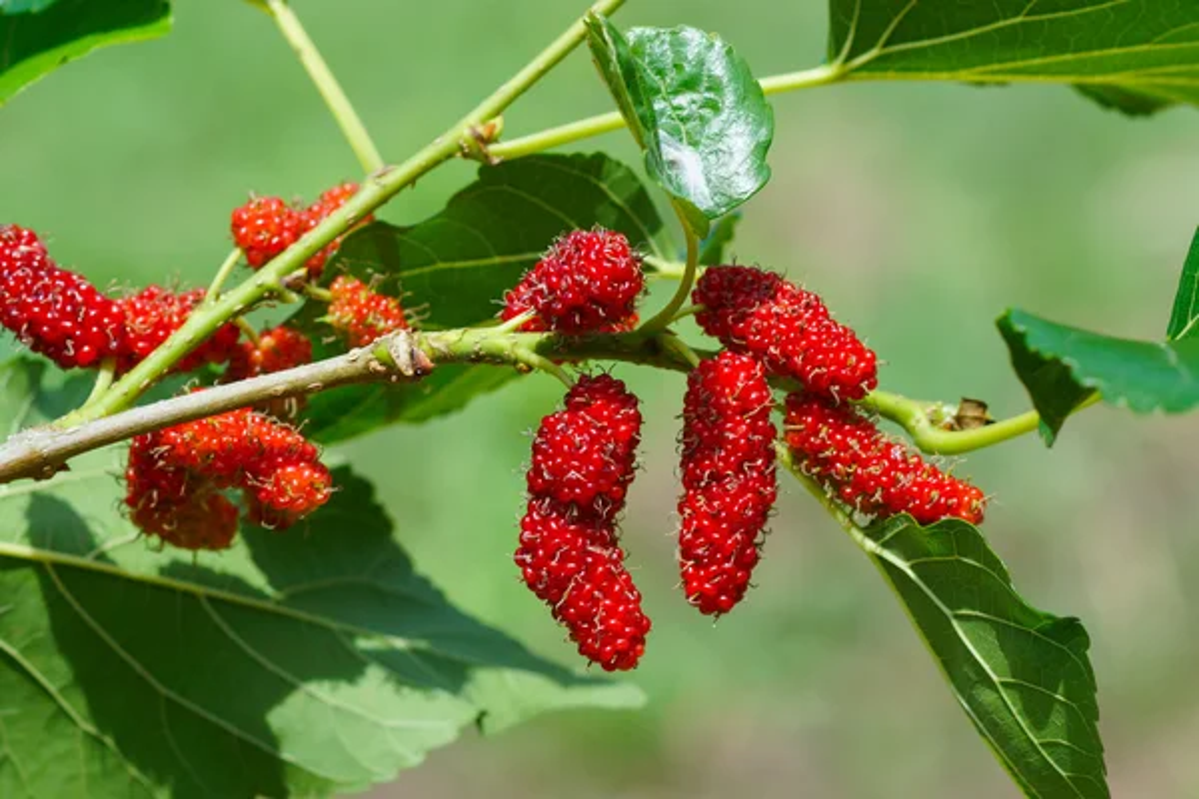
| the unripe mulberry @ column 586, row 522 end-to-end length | 2.9 centimetres |
